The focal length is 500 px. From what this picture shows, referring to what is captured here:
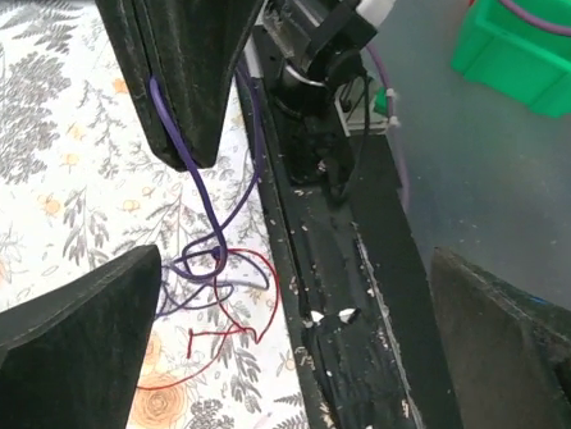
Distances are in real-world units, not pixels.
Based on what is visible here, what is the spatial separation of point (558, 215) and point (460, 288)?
18.93 inches

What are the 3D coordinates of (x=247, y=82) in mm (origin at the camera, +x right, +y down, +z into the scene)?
(-39, -136, 514)

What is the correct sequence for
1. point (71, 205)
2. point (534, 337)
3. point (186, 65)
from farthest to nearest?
1. point (71, 205)
2. point (186, 65)
3. point (534, 337)

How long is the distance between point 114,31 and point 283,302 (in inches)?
13.28

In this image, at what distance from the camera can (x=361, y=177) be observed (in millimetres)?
496

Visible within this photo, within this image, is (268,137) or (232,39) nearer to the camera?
(232,39)

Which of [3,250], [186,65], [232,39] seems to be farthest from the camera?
[3,250]

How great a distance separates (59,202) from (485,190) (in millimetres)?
413

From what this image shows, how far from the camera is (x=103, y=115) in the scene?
465 mm

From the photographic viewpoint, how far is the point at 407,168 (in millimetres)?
515

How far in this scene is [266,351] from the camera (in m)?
0.40

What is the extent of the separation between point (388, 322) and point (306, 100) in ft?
0.72

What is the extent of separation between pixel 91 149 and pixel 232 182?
128 mm

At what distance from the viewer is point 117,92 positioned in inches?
18.87

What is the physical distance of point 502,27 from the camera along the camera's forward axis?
0.54 meters

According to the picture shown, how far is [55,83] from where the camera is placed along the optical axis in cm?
46.9

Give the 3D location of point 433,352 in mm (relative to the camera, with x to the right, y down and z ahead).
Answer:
(128, 119, 432)

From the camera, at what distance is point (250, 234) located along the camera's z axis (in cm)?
44.4

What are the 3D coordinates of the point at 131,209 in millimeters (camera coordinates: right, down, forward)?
(-131, -5, 432)

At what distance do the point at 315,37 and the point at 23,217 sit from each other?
10.84 inches

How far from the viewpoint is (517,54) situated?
1.787 feet

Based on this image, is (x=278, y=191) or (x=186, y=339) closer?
(x=186, y=339)
